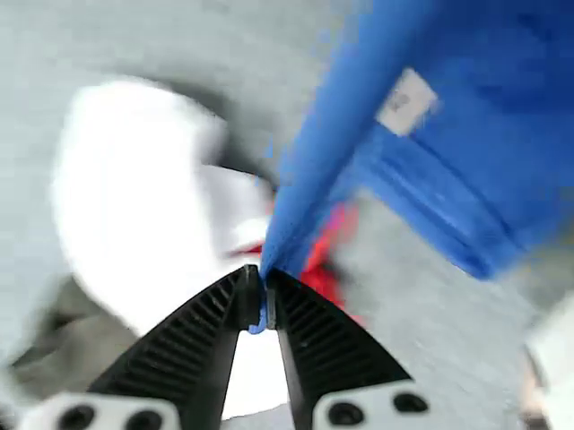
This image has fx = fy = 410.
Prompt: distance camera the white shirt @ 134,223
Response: 26.3 cm.

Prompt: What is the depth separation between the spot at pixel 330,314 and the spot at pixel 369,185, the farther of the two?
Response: 15.5 cm.

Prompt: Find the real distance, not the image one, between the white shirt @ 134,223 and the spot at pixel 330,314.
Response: 19.0 cm.

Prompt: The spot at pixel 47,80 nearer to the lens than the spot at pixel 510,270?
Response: No.

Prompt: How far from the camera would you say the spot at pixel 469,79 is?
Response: 22.2 cm.

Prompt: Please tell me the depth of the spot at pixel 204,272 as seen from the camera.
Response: 24.9 cm.

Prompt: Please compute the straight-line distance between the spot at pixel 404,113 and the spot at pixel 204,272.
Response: 15.2 cm.

